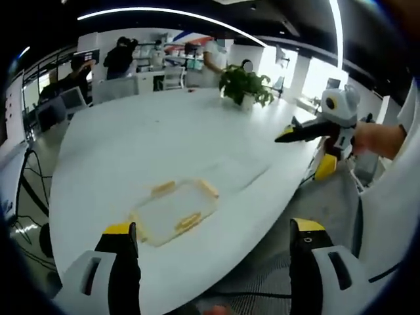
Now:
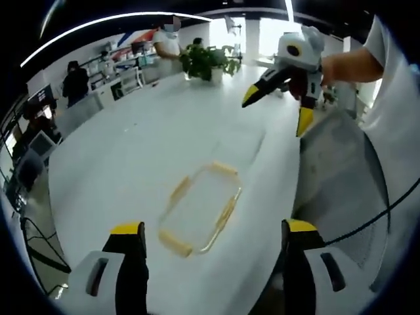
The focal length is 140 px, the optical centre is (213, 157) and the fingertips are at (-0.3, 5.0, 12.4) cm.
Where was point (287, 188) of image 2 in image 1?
[256, 229]
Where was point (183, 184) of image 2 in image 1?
[167, 185]
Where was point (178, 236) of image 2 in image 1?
[143, 224]
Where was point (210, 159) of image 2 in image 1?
[199, 175]
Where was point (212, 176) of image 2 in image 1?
[194, 191]
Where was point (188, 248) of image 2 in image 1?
[145, 236]
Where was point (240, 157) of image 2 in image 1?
[228, 184]
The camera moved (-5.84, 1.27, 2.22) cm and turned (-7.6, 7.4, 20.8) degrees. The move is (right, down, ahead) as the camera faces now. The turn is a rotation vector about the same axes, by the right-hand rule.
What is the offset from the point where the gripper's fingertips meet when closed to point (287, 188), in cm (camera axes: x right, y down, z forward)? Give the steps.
Match in image 1: (256, 229)
Lens distortion: significant, but it mostly cancels in the depth
Corrected for the turn = (256, 229) rotated by (7.6, -7.4, -20.8) degrees = (253, 190)
Shift in x = 253 − 287 = -34 px
Pixels from centre = 253 − 213 = 40 px
Depth = (focal length × move right − pixels from centre × move ahead) ÷ shift = (140 × (-5.84) − 40 × 2.22) ÷ (-34) = (-817.6 − 88.8) ÷ (-34) = -906.4 ÷ (-34) = 26.7 cm
Right of the camera ≈ 15.9 cm
Down from the camera ≈ 6.6 cm
From the fingertips = (right, down, depth) − fingertips = (15.9, 6.6, 26.7) − (-0.3, 5.0, 12.4) = (16.2, 1.6, 14.3) cm
Between the fingers? no
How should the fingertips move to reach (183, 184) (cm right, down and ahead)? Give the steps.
Match in image 1: (167, 185)
Lens distortion: small
Corrected for the turn = (167, 185) rotated by (7.6, -7.4, -20.8) degrees = (158, 185)
Shift in x = 158 − 183 = -25 px
Pixels from centre = 158 − 213 = -55 px
Depth = (focal length × move right − pixels from centre × move ahead) ÷ shift = (140 × (-5.84) − (-55) × 2.22) ÷ (-25) = (-817.6 − (-122.1)) ÷ (-25) = -695.5 ÷ (-25) = 27.8 cm
Right of the camera ≈ -6.2 cm
Down from the camera ≈ 5.4 cm
From the fingertips = (right, down, depth) − fingertips = (-6.2, 5.4, 27.8) − (-0.3, 5.0, 12.4) = (-5.9, 0.4, 15.4) cm
Between the fingers? no
